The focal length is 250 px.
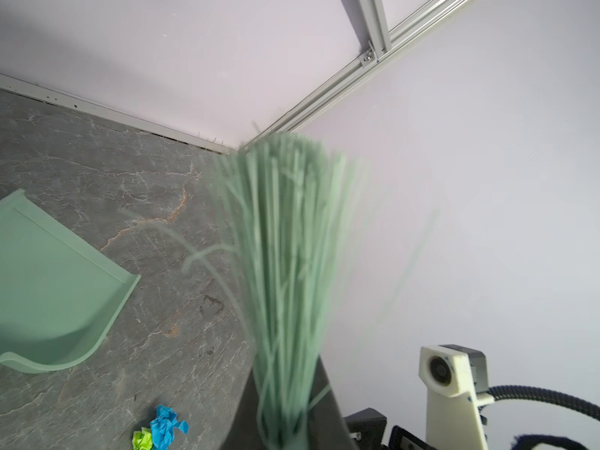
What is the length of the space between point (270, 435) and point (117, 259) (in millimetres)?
324

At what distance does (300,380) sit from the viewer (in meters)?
0.070

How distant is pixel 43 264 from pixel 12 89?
0.671ft

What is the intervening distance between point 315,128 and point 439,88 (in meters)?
0.262

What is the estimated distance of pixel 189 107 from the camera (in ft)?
1.542

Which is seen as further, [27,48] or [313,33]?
[313,33]

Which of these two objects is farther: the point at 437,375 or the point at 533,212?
the point at 533,212

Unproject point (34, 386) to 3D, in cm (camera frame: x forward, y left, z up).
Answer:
(20.2, 23.0, -13.0)

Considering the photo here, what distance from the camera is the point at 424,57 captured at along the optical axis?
528 mm

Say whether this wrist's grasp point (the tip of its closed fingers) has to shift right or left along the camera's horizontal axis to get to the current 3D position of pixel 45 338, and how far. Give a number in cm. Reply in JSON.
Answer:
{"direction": "left", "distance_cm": 22.9}

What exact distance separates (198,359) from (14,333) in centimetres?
19.7

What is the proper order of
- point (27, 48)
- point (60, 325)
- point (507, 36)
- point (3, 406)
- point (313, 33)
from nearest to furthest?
point (3, 406) → point (60, 325) → point (27, 48) → point (313, 33) → point (507, 36)

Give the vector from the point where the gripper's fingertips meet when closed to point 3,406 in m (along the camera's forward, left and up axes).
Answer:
(0.091, 0.228, -0.086)

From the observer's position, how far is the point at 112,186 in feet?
1.067

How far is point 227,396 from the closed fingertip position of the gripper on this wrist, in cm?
33.4

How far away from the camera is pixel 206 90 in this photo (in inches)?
17.80

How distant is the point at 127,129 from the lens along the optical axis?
0.380 m

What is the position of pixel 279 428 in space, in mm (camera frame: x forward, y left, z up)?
(62, 5, -46)

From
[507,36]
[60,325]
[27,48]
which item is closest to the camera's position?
[60,325]

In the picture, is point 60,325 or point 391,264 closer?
point 60,325

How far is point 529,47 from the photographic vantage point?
46.8cm

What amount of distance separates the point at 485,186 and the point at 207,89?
1.797 feet

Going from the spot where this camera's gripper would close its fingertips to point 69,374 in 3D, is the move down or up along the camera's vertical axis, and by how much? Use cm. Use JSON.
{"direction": "down", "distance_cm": 8.3}

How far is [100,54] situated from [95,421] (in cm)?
40.2

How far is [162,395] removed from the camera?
28.8 cm

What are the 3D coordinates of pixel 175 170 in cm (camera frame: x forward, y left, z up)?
(43.5, 22.3, 9.2)

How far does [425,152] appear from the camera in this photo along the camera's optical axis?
1.772 ft
